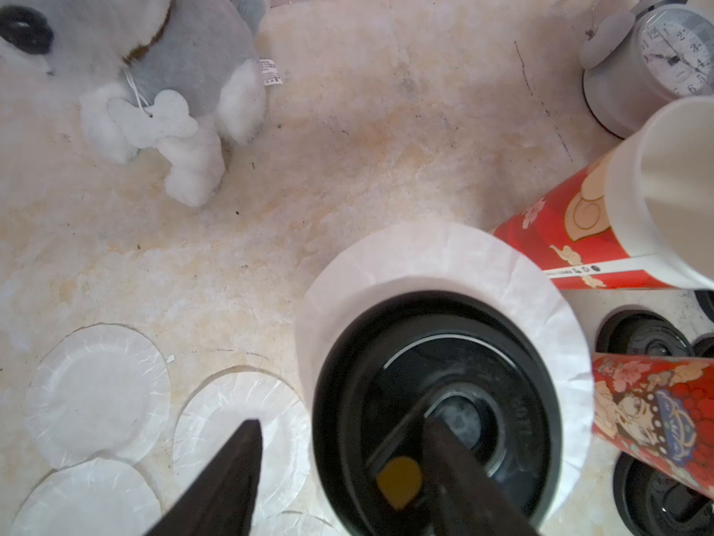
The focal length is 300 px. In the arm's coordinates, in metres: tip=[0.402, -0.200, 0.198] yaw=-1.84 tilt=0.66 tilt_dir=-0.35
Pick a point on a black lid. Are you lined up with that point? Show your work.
Black lid: at (432, 356)
Going straight down, the gripper lands at: (340, 435)
Error right in the picture ~ 0.030 m
Error up in the picture ~ 0.023 m
Picture right, in the arm's axes = (cos(yaw), sin(yaw)) = (cos(-1.84), sin(-1.84)) = (-0.266, -0.964)
Picture up, in the arm's axes = (-sin(yaw), cos(yaw)) = (0.964, -0.266)
Move = error right * picture right + error up * picture up = 0.030 * (-0.266, -0.964) + 0.023 * (0.964, -0.266) = (0.014, -0.035) m
Target = tip + move = (0.402, -0.200) + (0.014, -0.035) = (0.416, -0.235) m
Length of the move = sqrt(0.014**2 + (-0.035)**2) = 0.038 m
Lined up (within 0.02 m)? 0.038 >= 0.02, so no
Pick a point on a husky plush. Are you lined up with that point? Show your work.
Husky plush: at (123, 51)
Going straight down, the gripper lands at: (340, 435)
Error right in the picture ~ -0.115 m
Error up in the picture ~ 0.168 m
Picture right, in the arm's axes = (cos(yaw), sin(yaw)) = (cos(-1.84), sin(-1.84)) = (-0.266, -0.964)
Picture up, in the arm's axes = (-sin(yaw), cos(yaw)) = (0.964, -0.266)
Move = error right * picture right + error up * picture up = -0.115 * (-0.266, -0.964) + 0.168 * (0.964, -0.266) = (0.193, 0.066) m
Target = tip + move = (0.402, -0.200) + (0.193, 0.066) = (0.595, -0.134) m
Length of the move = sqrt(0.193**2 + 0.066**2) = 0.204 m
Lined up (within 0.02 m)? 0.204 >= 0.02, so no
